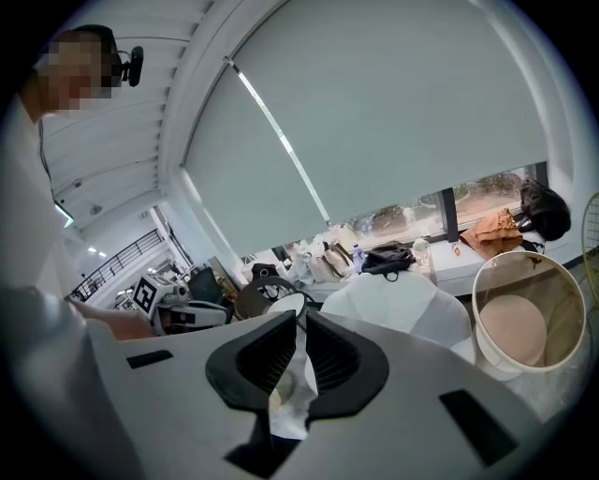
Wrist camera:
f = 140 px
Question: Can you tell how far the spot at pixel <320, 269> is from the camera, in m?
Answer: ~1.089m

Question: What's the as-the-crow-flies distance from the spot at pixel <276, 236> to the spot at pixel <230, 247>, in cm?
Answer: ~115.1cm

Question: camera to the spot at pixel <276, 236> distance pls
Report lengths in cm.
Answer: ~149.7cm

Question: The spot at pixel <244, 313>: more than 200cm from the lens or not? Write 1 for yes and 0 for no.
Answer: 0

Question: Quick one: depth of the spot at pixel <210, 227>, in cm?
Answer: ~204.7cm

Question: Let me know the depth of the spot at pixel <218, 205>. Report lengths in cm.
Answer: ~177.7cm

